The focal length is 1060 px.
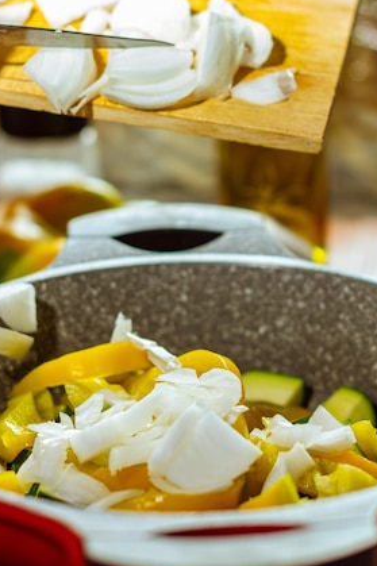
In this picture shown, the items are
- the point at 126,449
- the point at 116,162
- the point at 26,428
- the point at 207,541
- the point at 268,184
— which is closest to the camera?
the point at 207,541

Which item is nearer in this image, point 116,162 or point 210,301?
point 210,301

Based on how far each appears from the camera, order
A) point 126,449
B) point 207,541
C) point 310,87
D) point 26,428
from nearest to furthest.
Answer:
point 207,541, point 126,449, point 26,428, point 310,87

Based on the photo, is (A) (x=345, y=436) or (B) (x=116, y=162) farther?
(B) (x=116, y=162)

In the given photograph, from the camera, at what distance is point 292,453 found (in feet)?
2.28

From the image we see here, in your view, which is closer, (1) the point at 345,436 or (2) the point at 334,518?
(2) the point at 334,518

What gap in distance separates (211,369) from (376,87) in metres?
0.97

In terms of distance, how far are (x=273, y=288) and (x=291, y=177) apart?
1.41ft

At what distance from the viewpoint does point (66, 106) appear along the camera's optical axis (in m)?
0.92

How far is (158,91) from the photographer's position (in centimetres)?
91

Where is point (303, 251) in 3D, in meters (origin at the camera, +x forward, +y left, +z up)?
(1.07, -0.12, 0.03)

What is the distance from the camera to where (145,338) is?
36.7 inches

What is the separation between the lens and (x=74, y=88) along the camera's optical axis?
909 millimetres

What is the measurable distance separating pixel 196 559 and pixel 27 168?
0.97 meters

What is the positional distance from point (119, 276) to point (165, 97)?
158 millimetres

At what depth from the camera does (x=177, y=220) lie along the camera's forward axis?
103 centimetres

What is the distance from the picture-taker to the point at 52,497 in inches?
26.6

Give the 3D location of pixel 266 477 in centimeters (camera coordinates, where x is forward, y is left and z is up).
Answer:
(70, -5, -13)

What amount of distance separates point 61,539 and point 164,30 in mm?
528

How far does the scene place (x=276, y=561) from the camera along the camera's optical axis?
0.49 meters

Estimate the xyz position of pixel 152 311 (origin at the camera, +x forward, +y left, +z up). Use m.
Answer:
(0.93, 0.03, -0.02)

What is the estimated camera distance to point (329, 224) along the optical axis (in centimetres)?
159

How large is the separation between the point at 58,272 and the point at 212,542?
1.44 ft
